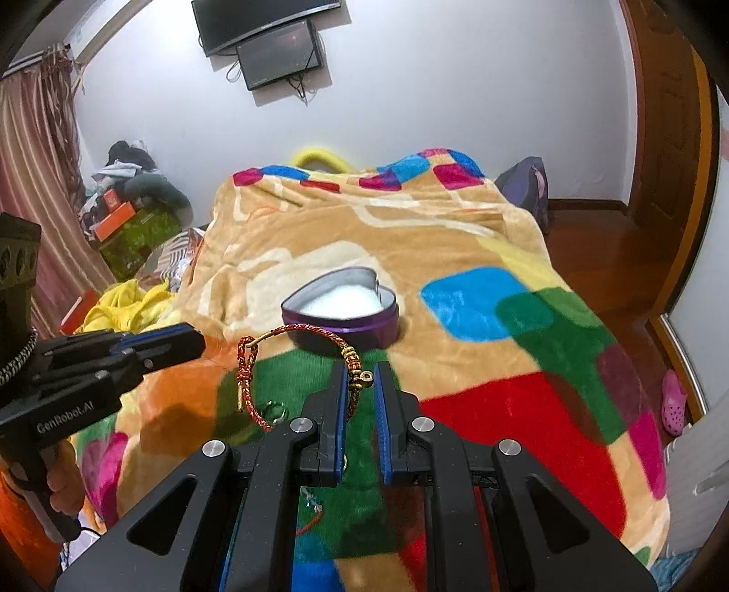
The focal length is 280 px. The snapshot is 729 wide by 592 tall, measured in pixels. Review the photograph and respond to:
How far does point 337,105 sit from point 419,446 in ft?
4.895

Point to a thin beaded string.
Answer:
(311, 510)

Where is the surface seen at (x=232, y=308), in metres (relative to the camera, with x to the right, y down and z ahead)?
(-0.153, 0.009, 0.329)

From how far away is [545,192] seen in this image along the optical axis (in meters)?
1.070

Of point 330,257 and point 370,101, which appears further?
point 370,101

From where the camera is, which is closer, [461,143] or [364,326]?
[364,326]

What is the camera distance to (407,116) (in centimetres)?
117.1

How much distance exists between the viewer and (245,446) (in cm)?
7.1

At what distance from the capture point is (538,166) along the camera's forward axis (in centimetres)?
103.3

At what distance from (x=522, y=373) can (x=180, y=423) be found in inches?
10.46

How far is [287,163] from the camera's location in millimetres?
1387

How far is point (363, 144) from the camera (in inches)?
50.94

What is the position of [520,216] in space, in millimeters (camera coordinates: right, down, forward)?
(317, -162, 455)

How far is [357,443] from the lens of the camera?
0.554 ft

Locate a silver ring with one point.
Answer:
(275, 409)

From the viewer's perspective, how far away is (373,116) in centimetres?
118.8

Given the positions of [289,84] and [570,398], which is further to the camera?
[289,84]

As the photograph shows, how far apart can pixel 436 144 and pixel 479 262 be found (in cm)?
126.5
